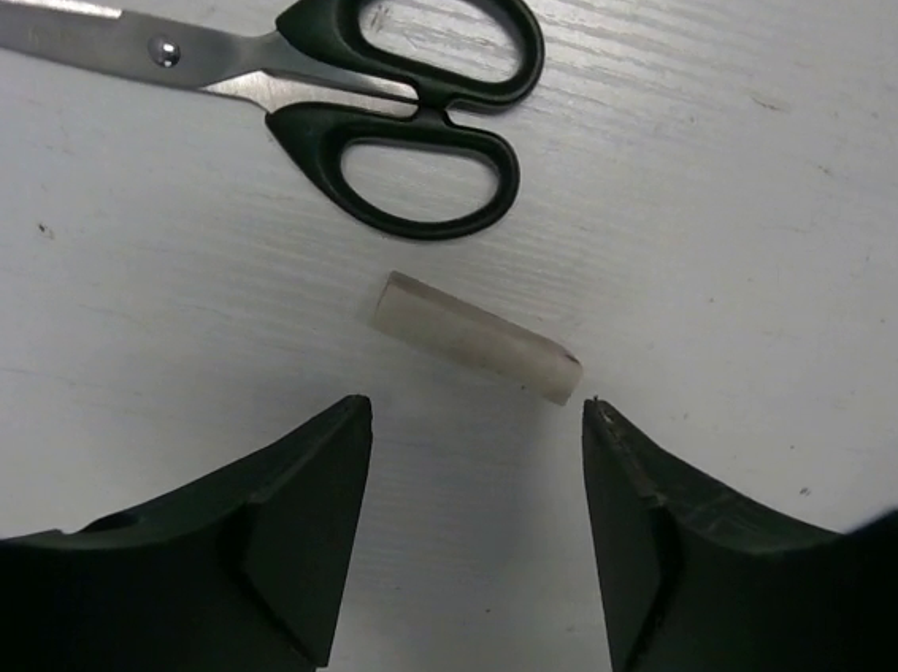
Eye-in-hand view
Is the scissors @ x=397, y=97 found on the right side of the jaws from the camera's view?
no
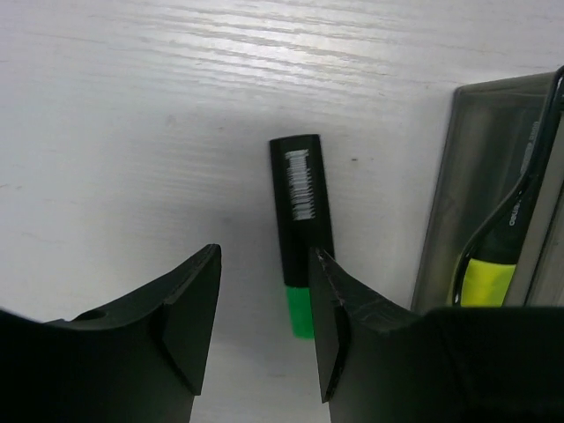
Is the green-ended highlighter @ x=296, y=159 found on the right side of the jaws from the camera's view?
yes
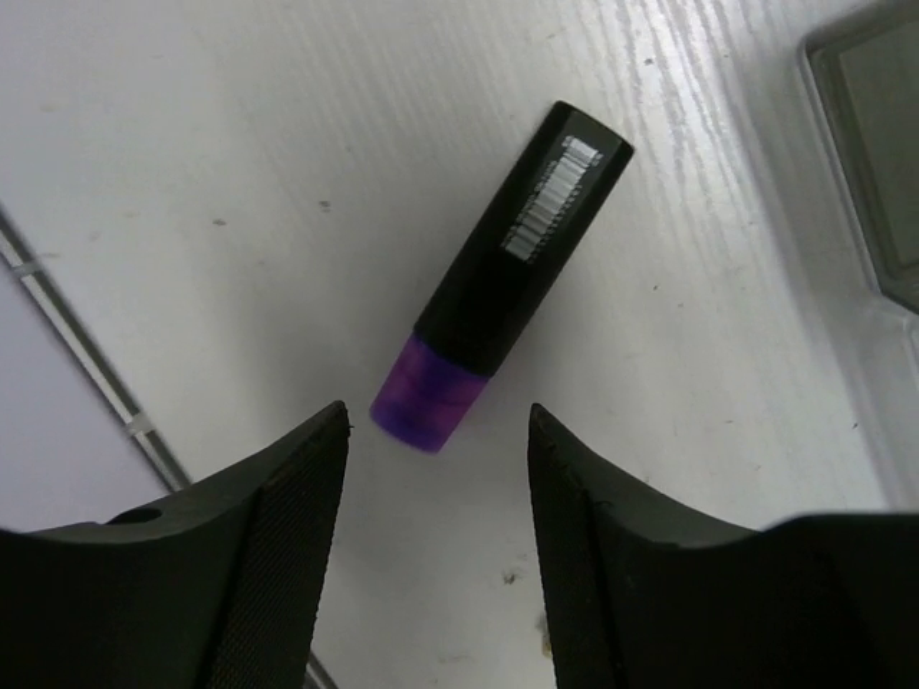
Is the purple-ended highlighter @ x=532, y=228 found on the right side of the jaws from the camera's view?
yes
